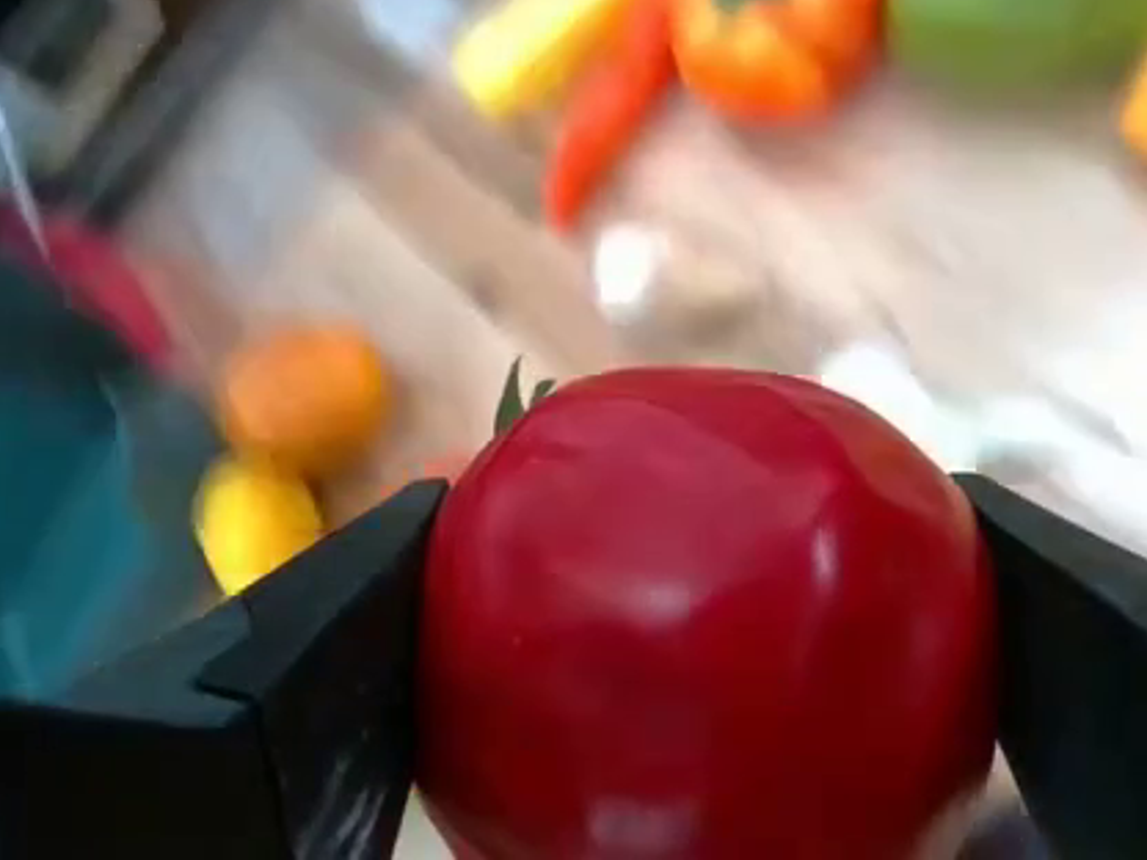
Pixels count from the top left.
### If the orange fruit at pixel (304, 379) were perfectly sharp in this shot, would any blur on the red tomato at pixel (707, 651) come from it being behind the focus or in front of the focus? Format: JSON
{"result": "in front of the focus"}

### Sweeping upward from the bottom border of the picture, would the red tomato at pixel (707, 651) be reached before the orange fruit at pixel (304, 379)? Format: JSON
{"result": "yes"}

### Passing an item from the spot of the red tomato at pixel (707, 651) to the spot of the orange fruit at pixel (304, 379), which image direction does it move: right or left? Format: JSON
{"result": "left"}

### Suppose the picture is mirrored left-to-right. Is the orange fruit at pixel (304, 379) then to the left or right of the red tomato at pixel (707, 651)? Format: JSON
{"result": "right"}

